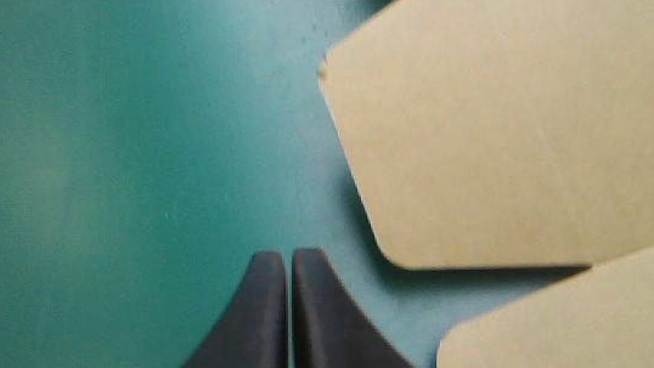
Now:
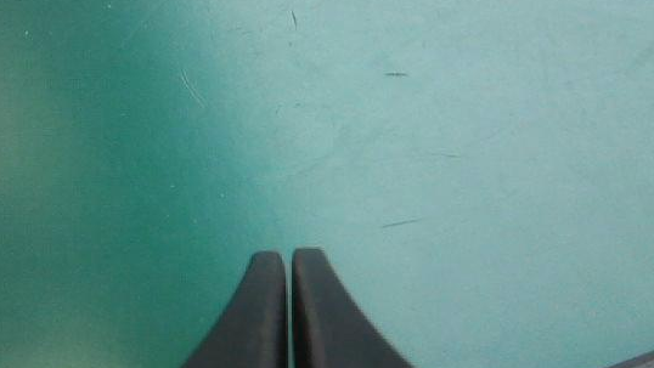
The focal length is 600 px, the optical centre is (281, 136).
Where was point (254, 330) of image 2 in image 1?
on the gripper
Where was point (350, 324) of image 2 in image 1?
on the gripper
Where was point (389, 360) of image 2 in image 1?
on the gripper
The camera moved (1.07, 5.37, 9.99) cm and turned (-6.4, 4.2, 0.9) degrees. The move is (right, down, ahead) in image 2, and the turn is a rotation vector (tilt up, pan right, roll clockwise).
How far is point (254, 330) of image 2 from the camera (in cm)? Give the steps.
In image 1: it moves with the camera, so can't triangulate
Depth ≈ 8.6 cm
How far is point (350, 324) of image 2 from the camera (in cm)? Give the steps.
In image 1: it moves with the camera, so can't triangulate
Depth ≈ 8.7 cm
